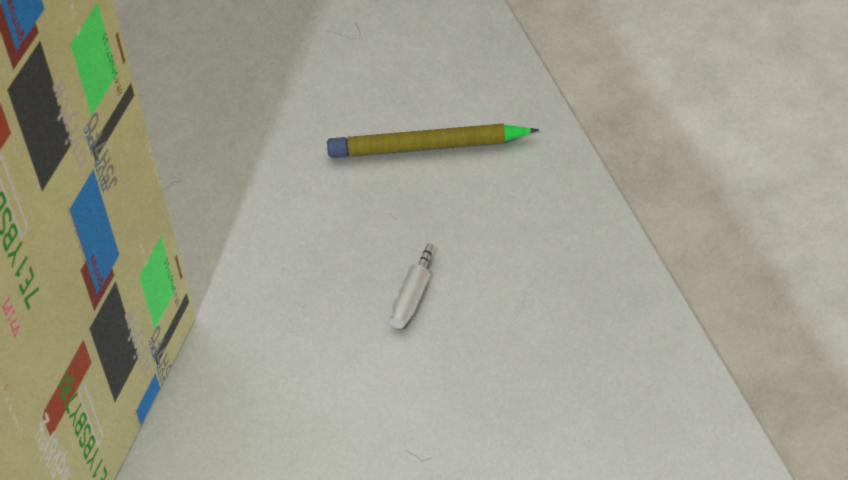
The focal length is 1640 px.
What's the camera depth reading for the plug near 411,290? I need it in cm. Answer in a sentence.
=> Measured from the camera, the plug near 411,290 is 61.3 cm away.
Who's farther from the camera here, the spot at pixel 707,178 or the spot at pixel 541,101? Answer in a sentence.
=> In terms of distance to the camera, between the spot at pixel 707,178 and the spot at pixel 541,101 the larger belongs to the spot at pixel 707,178.
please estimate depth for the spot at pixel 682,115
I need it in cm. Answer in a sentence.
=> The camera is separated from the spot at pixel 682,115 by 155.3 cm.
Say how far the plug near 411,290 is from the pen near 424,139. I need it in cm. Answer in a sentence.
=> The direct distance between the plug near 411,290 and the pen near 424,139 works out to 8.1 cm.
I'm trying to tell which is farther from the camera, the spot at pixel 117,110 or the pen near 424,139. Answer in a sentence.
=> Measured from the camera, the farther of the spot at pixel 117,110 and the pen near 424,139 is the pen near 424,139.
